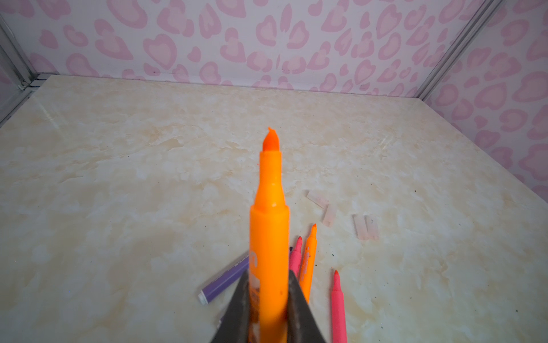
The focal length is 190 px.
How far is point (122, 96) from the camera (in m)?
0.42
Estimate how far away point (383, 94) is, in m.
0.72
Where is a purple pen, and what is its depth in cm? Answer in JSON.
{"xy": [231, 275], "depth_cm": 22.9}
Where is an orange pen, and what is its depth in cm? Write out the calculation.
Location: (273, 286)
Opposite edges: (249, 235), (288, 235)
Size in the image = 288 − 249 = 39 px
Actual size ≈ 1.3 cm
Distance from the camera = focal length × actual size ÷ size in the image = 190 × 1.3 ÷ 39 = 6.3 cm
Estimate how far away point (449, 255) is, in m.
0.32
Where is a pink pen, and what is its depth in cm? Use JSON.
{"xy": [337, 297], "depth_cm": 23.8}
